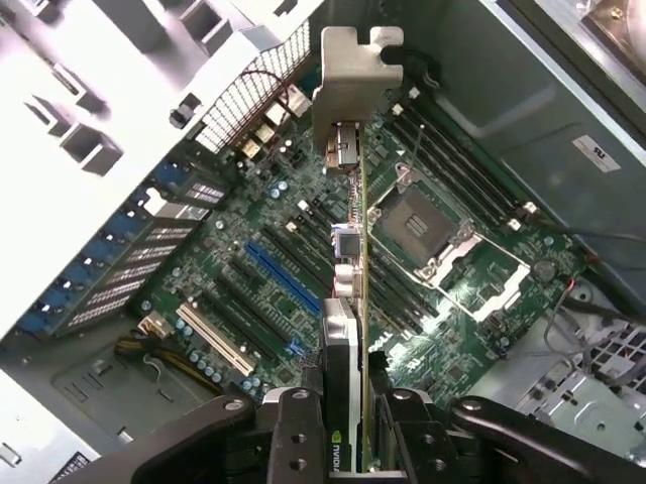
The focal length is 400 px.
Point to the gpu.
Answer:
[348, 301]

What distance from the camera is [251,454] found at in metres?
0.096

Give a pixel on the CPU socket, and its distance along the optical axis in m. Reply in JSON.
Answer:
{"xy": [425, 227], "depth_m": 0.359}

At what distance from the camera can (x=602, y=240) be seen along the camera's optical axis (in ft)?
1.075

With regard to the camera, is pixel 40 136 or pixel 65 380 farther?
pixel 40 136

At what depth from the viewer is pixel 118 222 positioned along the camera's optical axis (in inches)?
9.25

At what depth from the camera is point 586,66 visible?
20.7 cm

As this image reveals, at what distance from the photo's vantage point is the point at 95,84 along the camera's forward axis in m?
0.365

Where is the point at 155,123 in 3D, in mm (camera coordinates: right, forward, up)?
(-87, 207, 65)

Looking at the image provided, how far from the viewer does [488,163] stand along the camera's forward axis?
35.8 centimetres

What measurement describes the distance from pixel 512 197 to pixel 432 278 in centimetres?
10.3

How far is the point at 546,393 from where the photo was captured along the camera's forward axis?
0.373 metres

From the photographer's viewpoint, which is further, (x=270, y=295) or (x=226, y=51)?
(x=270, y=295)

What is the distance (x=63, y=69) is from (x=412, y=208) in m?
0.328

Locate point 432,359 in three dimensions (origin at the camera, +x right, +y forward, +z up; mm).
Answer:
(102, 365, -104)

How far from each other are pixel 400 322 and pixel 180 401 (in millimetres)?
197

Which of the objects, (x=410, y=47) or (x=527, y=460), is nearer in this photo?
(x=527, y=460)

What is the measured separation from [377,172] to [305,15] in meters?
0.161

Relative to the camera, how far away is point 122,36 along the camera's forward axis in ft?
1.194

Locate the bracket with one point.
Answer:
(351, 80)
